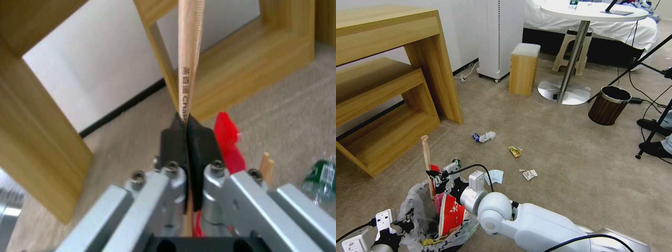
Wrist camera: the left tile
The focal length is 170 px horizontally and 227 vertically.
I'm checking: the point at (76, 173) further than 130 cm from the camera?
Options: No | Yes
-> No
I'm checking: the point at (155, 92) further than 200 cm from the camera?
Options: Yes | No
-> No
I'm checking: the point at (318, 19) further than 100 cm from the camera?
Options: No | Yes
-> No
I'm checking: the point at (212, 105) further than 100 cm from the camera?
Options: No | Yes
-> No
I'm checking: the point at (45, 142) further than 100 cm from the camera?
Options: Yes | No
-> No
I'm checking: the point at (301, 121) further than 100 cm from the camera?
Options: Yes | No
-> No
